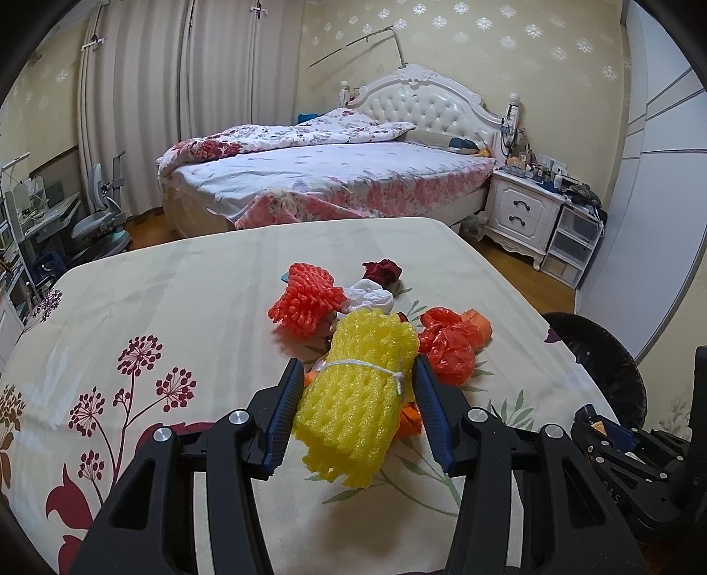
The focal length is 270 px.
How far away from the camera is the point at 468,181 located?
51.22 inches

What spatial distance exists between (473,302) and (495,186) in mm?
1666

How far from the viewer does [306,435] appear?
9.1cm

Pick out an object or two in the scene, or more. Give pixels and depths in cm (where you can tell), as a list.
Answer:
- orange net (305, 296)
- flowery worktop (177, 287): 28.0 cm

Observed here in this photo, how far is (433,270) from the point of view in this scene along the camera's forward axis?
0.329 metres

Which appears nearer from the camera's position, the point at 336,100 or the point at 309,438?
the point at 309,438

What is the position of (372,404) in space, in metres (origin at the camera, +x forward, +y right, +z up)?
(0.096, 0.006, -0.040)

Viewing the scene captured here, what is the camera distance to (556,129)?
51.78 inches

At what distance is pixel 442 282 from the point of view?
31.1 cm

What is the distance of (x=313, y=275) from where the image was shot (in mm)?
223

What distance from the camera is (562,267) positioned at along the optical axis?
147.3 cm

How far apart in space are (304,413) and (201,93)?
2978 mm

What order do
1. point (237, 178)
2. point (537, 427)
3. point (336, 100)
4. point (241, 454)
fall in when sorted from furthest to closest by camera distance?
point (336, 100)
point (237, 178)
point (537, 427)
point (241, 454)

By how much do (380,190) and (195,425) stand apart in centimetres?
82.0

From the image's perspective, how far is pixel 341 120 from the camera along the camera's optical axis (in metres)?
2.091

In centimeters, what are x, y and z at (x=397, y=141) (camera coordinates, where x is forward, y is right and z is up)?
(181.6, 30.6, 118.8)

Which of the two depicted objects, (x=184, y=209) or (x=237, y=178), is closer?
(x=237, y=178)

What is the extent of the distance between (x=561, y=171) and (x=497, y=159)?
53.6 cm
